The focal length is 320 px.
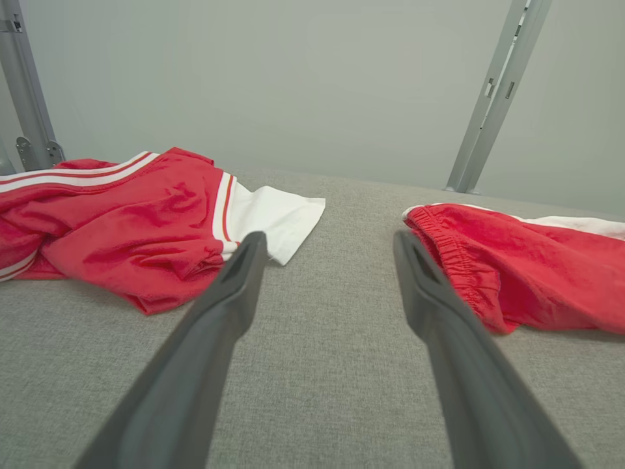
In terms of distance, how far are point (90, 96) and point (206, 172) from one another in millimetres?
575

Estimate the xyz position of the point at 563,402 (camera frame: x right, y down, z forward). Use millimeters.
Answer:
(164, 110, 200)

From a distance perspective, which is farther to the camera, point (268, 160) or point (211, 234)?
point (268, 160)

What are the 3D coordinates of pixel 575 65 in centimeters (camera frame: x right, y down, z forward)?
(55.6, -35.8, 62.5)

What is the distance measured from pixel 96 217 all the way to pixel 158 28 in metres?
0.56

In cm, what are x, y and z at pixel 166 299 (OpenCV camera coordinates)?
(-10.2, 4.5, 22.5)

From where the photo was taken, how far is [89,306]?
0.748 feet

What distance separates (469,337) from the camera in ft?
0.22

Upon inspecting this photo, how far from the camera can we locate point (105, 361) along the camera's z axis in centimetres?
19.7

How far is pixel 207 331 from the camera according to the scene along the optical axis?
0.235 feet

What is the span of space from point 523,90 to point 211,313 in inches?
32.62

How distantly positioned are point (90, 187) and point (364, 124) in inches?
22.43

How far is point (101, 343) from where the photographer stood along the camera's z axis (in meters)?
0.21

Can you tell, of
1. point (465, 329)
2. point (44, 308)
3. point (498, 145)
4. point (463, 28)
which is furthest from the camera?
point (498, 145)

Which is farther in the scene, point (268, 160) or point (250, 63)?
point (268, 160)

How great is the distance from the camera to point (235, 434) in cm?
17.4

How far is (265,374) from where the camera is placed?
200 millimetres

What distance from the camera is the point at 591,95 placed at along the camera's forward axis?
2.148 ft

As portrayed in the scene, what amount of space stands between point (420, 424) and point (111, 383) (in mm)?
183

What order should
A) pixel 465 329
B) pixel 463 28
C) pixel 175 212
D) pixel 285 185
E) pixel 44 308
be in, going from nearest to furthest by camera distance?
pixel 465 329 → pixel 44 308 → pixel 175 212 → pixel 285 185 → pixel 463 28

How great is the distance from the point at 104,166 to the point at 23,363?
0.20 m

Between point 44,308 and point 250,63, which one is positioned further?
point 250,63

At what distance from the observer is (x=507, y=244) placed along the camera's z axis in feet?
0.88
